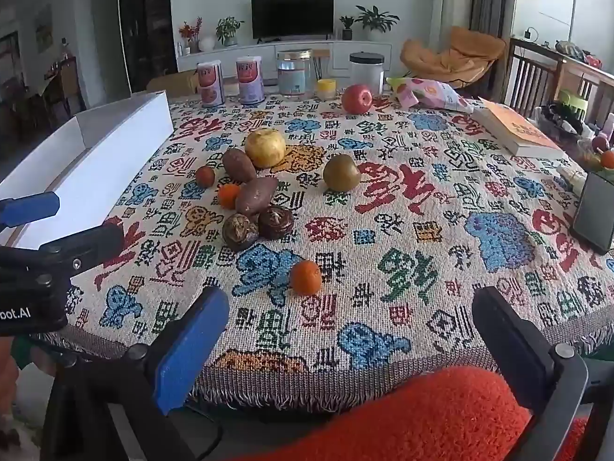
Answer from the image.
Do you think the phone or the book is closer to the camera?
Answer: phone
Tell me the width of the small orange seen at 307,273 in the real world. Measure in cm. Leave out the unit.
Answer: 3.0
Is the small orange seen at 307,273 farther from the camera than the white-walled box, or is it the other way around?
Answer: white-walled box
